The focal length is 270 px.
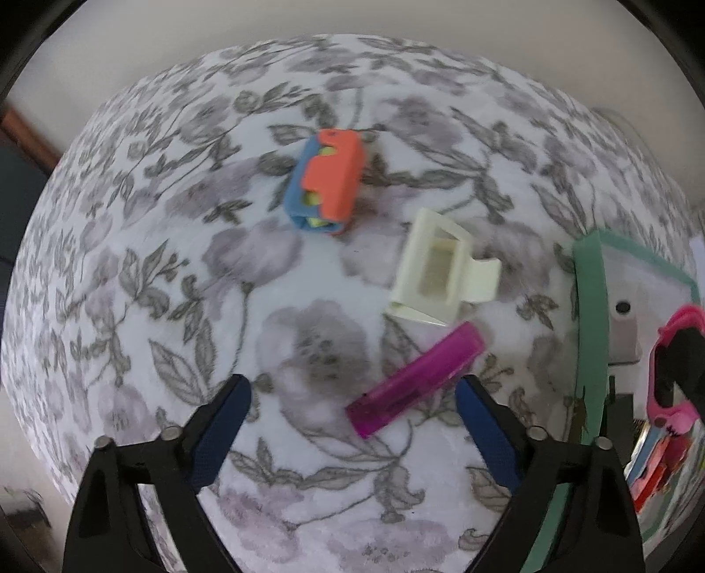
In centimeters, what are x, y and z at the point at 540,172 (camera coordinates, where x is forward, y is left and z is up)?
(15.9, -15.2, 10.5)

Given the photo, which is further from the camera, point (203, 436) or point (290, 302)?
point (290, 302)

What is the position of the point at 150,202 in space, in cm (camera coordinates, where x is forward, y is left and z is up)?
(17.6, 17.5, 8.8)

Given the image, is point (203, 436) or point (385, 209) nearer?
point (203, 436)

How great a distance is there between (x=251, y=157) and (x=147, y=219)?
101 millimetres

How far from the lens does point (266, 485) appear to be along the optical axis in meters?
0.13

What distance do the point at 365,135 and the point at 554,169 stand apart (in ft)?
0.52

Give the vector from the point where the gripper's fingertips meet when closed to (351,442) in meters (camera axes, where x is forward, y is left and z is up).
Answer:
(0.001, -0.001, -0.040)

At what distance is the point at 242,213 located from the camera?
6.46 inches

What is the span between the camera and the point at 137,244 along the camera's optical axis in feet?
0.54

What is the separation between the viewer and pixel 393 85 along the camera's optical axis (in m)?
0.19

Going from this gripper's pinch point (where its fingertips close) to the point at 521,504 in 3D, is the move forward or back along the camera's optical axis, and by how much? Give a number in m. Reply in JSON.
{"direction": "back", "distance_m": 0.091}

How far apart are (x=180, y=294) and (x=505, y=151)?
261 millimetres

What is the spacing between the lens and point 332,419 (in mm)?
135

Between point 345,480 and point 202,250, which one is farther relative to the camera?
point 202,250

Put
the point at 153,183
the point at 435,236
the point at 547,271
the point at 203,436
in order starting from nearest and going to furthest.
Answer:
the point at 203,436 → the point at 435,236 → the point at 547,271 → the point at 153,183

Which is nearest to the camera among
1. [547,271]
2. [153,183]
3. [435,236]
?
[435,236]

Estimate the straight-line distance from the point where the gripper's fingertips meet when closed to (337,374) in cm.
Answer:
1.2

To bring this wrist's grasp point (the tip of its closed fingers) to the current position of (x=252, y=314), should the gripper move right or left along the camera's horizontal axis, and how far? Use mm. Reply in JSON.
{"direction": "left", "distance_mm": 57}

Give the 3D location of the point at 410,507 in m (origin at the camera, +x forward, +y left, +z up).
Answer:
(0.120, -0.034, -0.117)

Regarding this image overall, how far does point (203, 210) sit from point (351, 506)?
0.21 m

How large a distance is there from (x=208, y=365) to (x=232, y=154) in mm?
160

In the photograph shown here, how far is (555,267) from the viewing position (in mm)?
144

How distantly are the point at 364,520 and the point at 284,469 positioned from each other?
0.184 feet

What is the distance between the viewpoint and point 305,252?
155mm

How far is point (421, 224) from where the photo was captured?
123mm

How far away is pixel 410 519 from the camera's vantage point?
118 mm
